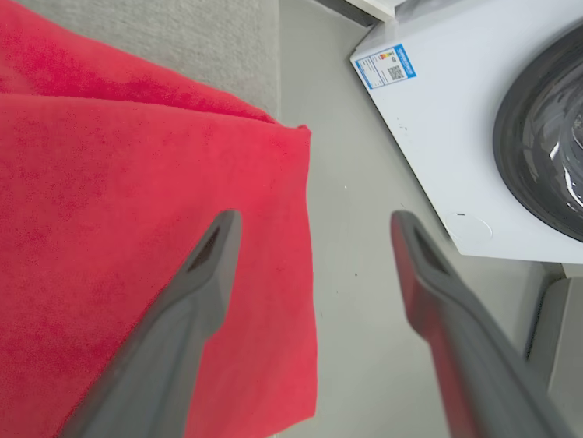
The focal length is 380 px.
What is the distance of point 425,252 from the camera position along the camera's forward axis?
0.088 m

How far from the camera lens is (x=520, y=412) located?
0.184 feet

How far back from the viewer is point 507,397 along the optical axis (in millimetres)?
58

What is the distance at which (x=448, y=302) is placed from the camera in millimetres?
75

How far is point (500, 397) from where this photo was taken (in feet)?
0.193

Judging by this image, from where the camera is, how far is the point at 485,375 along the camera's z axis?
0.204ft

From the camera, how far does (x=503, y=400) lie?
0.191 feet

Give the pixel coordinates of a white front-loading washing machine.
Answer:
(437, 118)

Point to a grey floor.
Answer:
(344, 312)

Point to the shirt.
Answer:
(10, 234)

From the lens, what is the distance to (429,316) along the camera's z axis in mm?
79
